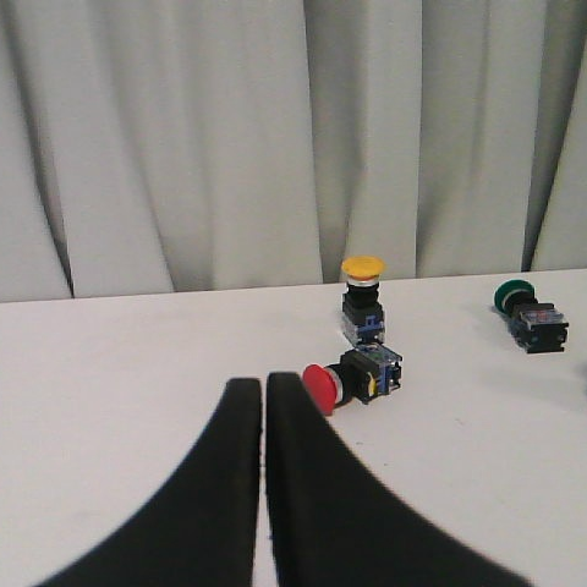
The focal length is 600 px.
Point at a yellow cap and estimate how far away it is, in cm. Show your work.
Pixel: (365, 268)
Endpoints: (341, 268), (384, 268)
Apparent size = 384 − 341 = 43 px
Real size ≈ 3.8 cm
Distance = focal length × real size ÷ apparent size = 600 × 3.8 ÷ 43 = 53.0 cm
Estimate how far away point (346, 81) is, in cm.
59.5
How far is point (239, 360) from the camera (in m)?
0.551
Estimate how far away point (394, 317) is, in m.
0.608
